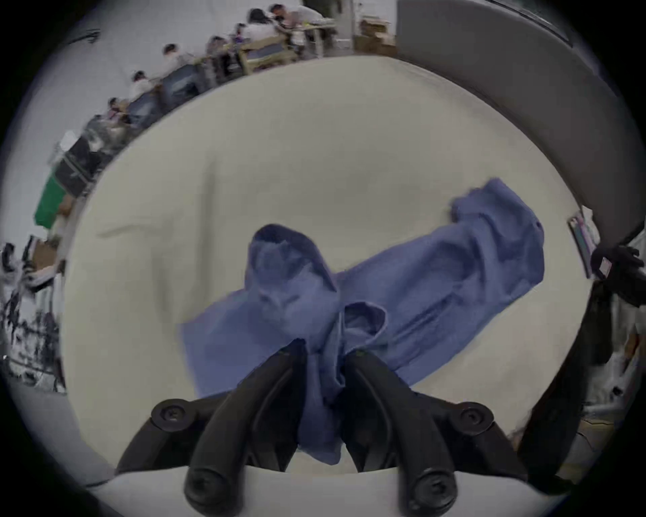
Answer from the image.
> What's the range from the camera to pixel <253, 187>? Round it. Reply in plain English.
Maybe 26 cm.
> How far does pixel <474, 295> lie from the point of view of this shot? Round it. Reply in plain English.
17 cm, roughly.
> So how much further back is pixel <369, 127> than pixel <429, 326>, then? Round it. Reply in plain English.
by 14 cm
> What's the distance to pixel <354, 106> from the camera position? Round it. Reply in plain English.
Approximately 34 cm.
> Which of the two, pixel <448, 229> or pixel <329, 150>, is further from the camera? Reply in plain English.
Probably pixel <329, 150>.
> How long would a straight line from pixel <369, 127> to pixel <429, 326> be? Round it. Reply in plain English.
Around 35 cm.
